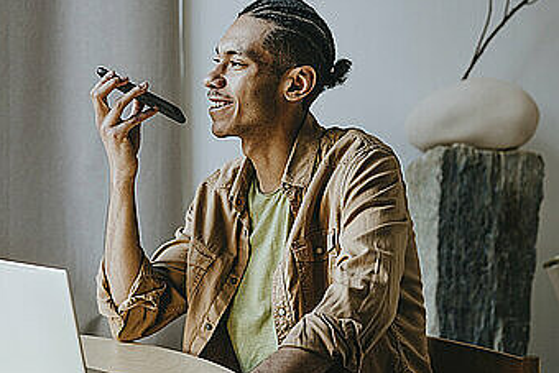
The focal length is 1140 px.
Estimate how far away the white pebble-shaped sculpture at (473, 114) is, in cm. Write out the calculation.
Endpoints: (407, 118), (540, 114)
Real span ≈ 35.7 cm
Span in the image = √((540 − 407)² + (118 − 114)²) = 133 px
Depth = focal length × real span / span in the image = 1140 × 35.7 / 133 = 306.0 cm
